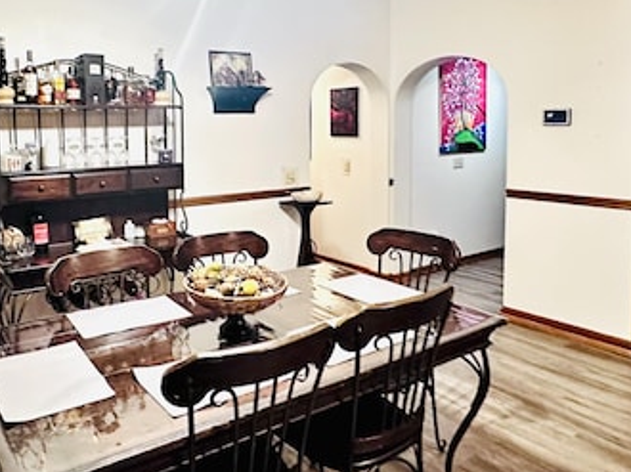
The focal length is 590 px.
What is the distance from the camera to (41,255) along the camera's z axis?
127 inches

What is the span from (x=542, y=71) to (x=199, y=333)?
3233 millimetres

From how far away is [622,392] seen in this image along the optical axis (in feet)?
12.0

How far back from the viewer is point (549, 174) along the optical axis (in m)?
4.34

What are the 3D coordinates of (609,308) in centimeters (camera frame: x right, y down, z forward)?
(187, 43, 419)

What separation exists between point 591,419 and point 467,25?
2823 millimetres

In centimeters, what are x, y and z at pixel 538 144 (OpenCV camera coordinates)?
(155, -68, 436)

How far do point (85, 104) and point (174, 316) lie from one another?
5.32ft

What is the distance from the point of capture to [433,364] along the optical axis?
2.18 meters

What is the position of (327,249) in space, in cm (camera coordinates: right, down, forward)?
(10, 11, 606)

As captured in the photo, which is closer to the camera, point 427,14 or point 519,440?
point 519,440

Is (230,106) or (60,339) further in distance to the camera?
(230,106)

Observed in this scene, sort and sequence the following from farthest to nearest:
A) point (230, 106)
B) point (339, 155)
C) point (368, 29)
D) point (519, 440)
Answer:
1. point (339, 155)
2. point (368, 29)
3. point (230, 106)
4. point (519, 440)

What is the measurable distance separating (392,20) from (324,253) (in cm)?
237

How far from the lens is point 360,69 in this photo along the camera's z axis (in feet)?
16.5

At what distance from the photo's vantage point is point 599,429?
3254 mm

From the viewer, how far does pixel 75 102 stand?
10.5 feet

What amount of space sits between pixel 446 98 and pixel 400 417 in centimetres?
420

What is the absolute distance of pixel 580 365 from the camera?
3975 millimetres

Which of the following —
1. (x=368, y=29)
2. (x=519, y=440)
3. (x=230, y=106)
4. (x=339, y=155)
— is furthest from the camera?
(x=339, y=155)

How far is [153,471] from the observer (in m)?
1.55

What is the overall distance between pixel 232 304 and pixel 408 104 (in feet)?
12.4

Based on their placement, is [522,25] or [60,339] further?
[522,25]
